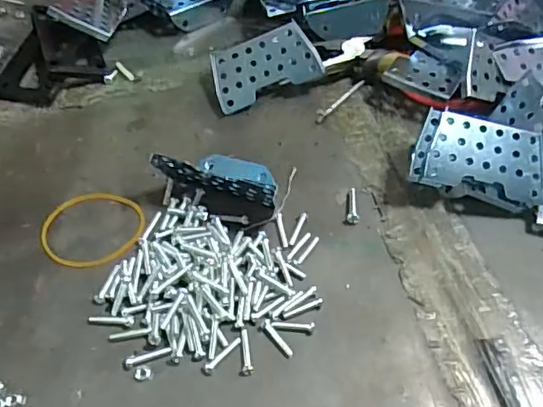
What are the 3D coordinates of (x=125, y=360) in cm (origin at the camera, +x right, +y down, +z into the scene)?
(-7.3, 7.9, 27.4)

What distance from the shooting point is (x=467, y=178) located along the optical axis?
318mm

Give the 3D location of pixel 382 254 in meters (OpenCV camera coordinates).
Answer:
(0.063, 0.029, 0.310)

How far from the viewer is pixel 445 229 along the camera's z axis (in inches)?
12.72

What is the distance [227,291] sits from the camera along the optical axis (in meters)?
0.282

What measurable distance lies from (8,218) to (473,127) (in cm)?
27.8

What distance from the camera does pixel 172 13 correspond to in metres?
0.405

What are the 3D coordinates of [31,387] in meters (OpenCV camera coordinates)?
(-0.118, 0.090, 0.269)

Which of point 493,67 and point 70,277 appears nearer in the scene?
point 70,277

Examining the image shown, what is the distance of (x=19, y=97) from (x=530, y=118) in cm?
33.5

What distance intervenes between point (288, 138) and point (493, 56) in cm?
14.1

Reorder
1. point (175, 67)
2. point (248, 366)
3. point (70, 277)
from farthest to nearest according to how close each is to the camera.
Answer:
point (175, 67)
point (70, 277)
point (248, 366)

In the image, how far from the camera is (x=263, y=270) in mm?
296

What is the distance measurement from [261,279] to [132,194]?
0.334 ft

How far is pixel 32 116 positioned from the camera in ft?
1.216

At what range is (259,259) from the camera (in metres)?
0.301

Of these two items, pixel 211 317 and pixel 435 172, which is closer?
pixel 211 317

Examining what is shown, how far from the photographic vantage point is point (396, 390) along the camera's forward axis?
268mm

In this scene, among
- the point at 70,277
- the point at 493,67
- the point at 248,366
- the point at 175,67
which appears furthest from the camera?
the point at 175,67

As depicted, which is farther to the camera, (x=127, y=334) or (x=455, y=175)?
(x=455, y=175)

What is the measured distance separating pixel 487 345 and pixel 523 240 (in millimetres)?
74

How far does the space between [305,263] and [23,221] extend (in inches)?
6.56

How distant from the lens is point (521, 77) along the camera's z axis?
0.344 m
